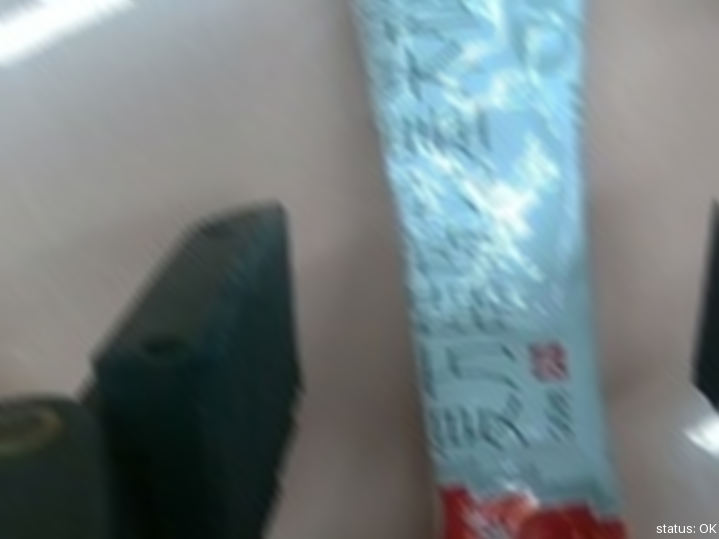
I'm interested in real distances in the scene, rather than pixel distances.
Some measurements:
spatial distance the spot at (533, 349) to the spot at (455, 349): 0.9cm
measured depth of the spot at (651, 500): 11.4cm
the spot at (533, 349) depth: 9.7cm
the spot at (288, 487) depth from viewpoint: 11.6cm
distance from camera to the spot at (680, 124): 11.2cm
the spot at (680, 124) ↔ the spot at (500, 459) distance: 5.0cm
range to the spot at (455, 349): 9.8cm
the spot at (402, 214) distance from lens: 10.1cm
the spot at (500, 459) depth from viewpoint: 9.7cm
